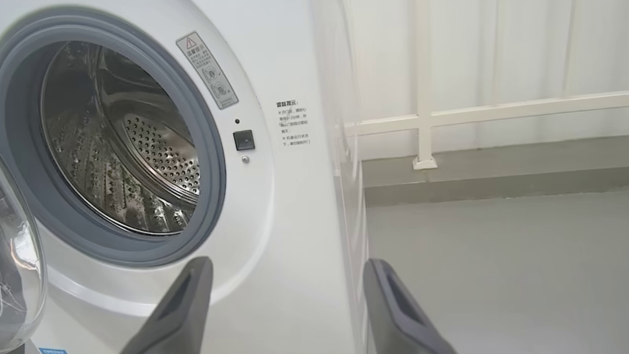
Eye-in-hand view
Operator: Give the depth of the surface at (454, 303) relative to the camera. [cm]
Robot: Approx. 74.3 cm.
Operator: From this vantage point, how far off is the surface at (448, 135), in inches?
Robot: Approx. 49.8 in.
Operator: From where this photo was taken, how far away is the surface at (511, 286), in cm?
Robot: Approx. 76.6 cm.
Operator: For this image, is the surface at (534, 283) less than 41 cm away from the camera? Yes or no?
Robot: No.
